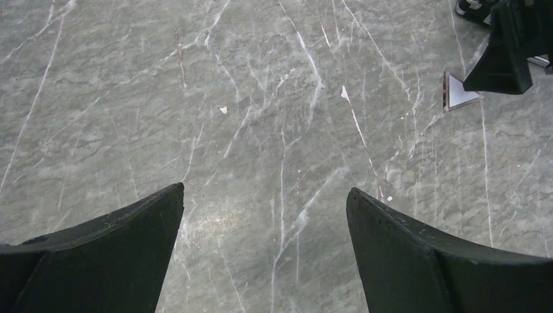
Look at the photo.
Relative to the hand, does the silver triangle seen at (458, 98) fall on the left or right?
right
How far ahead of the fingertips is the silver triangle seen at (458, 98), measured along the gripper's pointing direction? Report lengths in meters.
0.257 m
